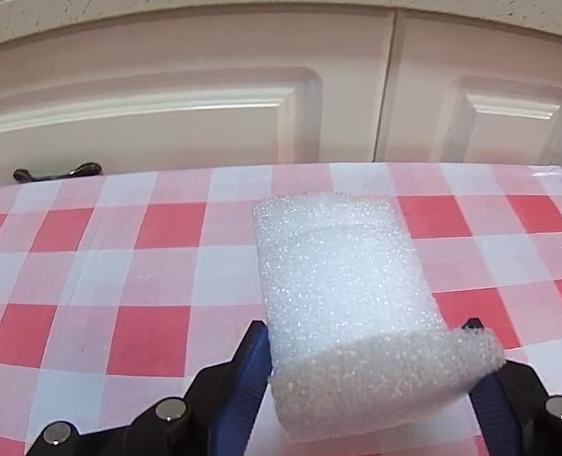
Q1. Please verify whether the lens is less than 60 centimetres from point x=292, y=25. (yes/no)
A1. yes

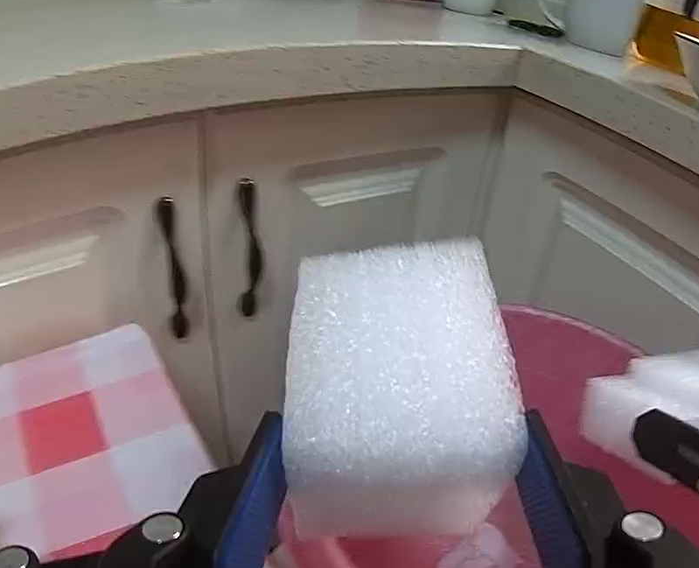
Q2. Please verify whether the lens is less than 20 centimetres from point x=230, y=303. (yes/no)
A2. no

